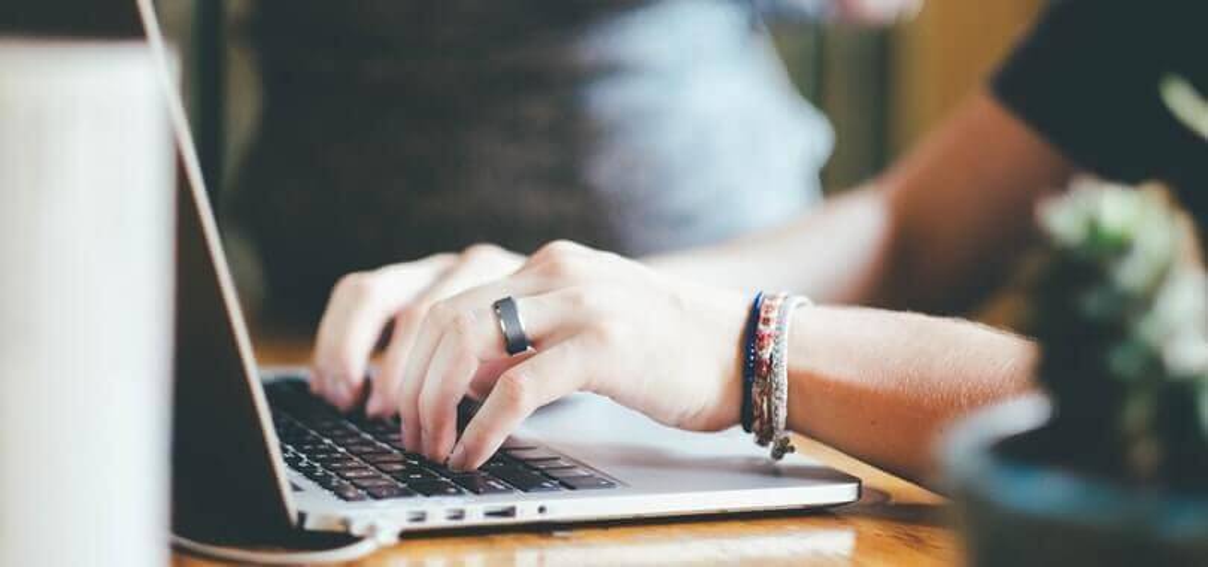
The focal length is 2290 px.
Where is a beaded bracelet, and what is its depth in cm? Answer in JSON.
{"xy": [771, 370], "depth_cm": 93.6}
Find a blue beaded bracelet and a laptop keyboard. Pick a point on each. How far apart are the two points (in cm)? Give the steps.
Blue beaded bracelet: at (750, 361), depth ≈ 94.1 cm
Laptop keyboard: at (395, 469), depth ≈ 86.8 cm
Offset in the image plane ≈ 14.5 cm
Depth offset = 94.1 - 86.8 = 7.3 cm
Total distance = sqrt(offset in the image plane^2 + depth offset^2) = sqrt(14.5^2 + 7.3^2) = 16.2 cm
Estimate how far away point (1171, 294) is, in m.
0.557
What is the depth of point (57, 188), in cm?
59.8
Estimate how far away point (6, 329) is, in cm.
59.7
